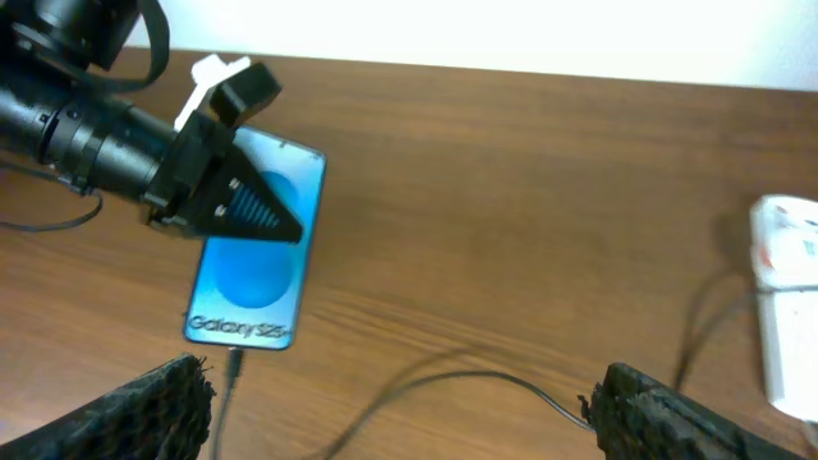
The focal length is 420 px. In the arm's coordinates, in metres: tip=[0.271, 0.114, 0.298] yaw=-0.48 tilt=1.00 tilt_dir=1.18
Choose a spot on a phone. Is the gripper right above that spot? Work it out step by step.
Phone: at (248, 285)
Going straight down, the gripper lands: below the picture
Error right in the picture ≈ -0.139 m
Error up in the picture ≈ 0.104 m
Picture right, in the arm's axes = (cos(yaw), sin(yaw)) = (cos(-0.48), sin(-0.48)) = (0.887, -0.462)
Picture up, in the arm's axes = (-sin(yaw), cos(yaw)) = (0.462, 0.887)
Move = error right × picture right + error up × picture up = -0.139 × (0.887, -0.462) + 0.104 × (0.462, 0.887) = (-0.075, 0.156) m
New position = tip + move = (0.271, 0.114) + (-0.075, 0.156) = (0.196, 0.270) m
Length of the move = √((-0.075)² + 0.156²) = 0.173 m
Lined up (within 0.02 m)? 0.173 ≥ 0.02, so no
